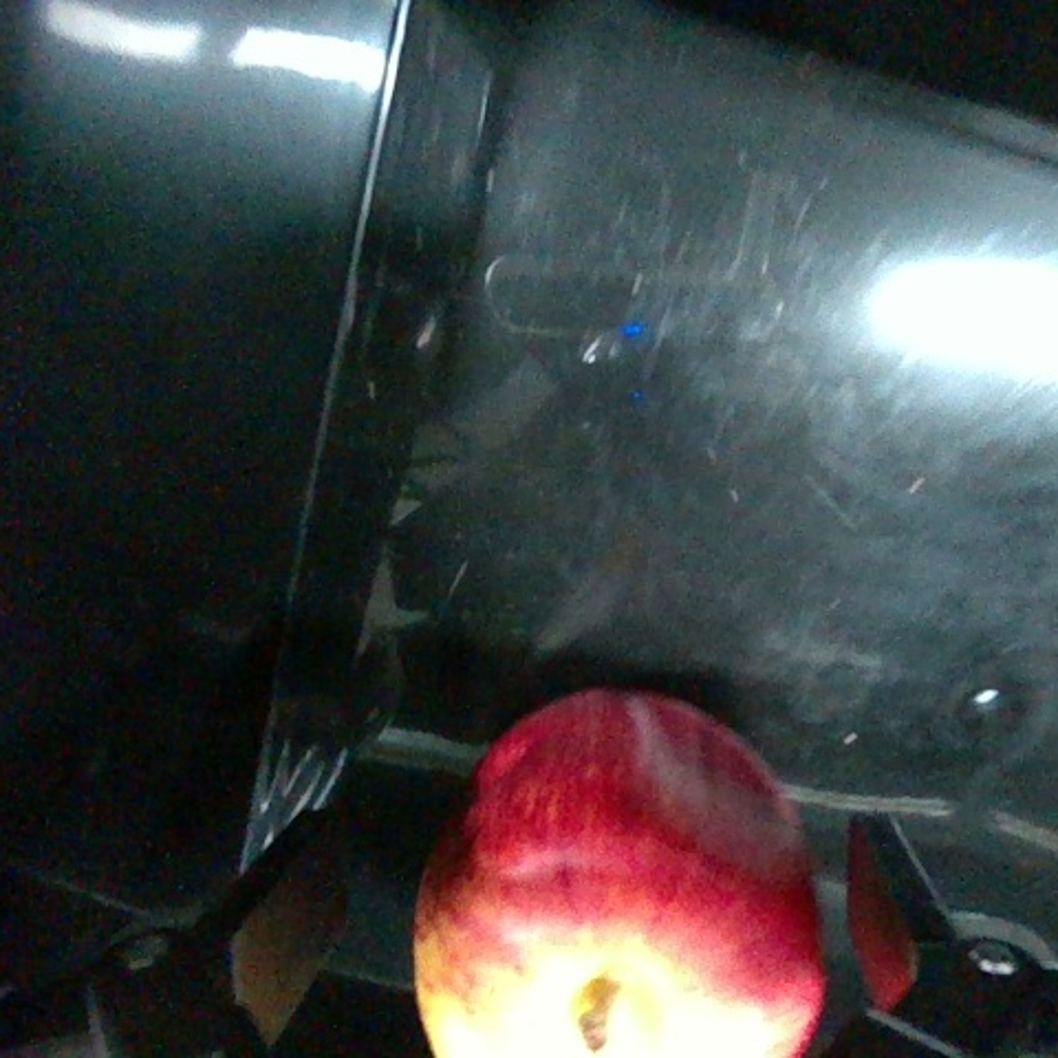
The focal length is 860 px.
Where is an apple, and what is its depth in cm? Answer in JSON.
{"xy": [618, 884], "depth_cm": 12.1}
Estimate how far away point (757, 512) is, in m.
0.172
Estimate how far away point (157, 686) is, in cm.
18.5
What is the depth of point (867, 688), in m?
0.182
